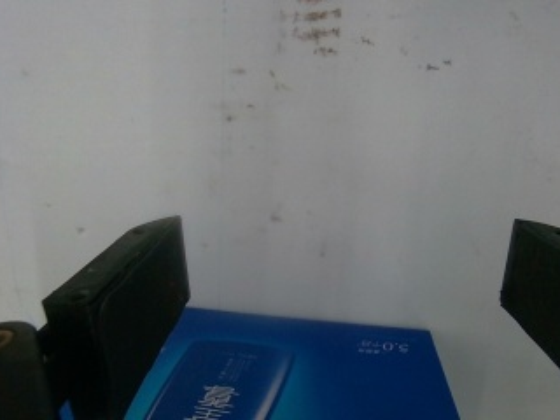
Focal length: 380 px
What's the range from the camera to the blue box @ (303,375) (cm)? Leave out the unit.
21.7
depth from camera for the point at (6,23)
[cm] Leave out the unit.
28.2
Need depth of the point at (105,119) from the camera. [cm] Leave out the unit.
28.2
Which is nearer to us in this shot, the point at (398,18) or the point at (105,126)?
point at (398,18)
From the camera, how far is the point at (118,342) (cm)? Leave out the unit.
7.0
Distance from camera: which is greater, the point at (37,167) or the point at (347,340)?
point at (37,167)
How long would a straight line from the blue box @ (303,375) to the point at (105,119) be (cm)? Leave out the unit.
22.1
